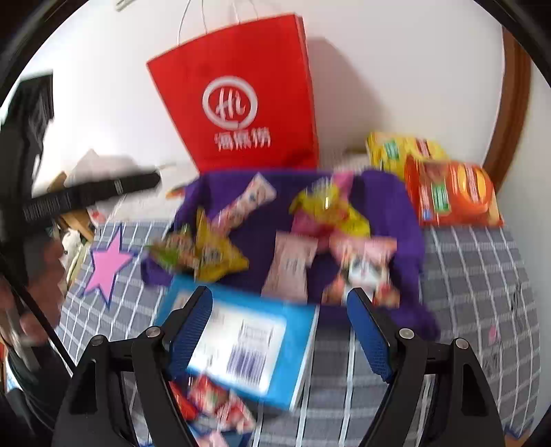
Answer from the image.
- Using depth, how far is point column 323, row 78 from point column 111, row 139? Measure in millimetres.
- 596 mm.
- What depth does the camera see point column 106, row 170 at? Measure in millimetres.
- 434 mm.
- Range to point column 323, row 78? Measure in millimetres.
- 304 mm.
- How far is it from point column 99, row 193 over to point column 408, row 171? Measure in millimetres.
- 357 mm.
